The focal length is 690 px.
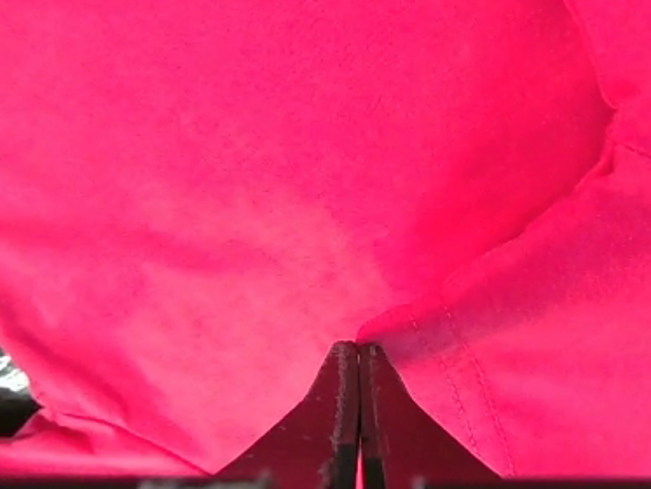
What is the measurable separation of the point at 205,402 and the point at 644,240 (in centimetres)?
13.8

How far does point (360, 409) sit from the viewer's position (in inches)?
4.15

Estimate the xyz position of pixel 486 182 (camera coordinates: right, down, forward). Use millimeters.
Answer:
(40, -15, 169)

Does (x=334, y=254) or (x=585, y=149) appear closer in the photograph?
(x=585, y=149)

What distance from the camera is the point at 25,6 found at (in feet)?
0.57

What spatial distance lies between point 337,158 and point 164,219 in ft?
0.17

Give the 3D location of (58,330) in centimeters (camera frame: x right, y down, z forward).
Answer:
(-8.2, 2.7, 21.3)

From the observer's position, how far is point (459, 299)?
0.18 metres

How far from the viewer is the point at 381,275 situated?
0.19m

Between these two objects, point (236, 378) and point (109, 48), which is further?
point (236, 378)

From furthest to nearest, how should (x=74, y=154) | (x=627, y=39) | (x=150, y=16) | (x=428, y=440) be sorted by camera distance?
(x=74, y=154) → (x=150, y=16) → (x=627, y=39) → (x=428, y=440)

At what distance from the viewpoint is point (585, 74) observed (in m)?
0.15

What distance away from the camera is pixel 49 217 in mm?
199

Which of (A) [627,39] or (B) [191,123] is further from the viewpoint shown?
(B) [191,123]

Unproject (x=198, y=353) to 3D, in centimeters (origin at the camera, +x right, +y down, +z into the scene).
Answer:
(-3.9, 3.3, 21.0)

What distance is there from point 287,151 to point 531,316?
0.07 m

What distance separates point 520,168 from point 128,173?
0.10 meters

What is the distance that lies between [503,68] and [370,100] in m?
0.03

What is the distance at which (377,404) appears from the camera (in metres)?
0.11

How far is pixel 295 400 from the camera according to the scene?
0.690 ft

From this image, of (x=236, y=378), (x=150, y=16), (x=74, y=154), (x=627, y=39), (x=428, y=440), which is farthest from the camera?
(x=236, y=378)

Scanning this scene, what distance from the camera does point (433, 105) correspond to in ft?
0.54

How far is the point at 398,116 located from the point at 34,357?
135mm
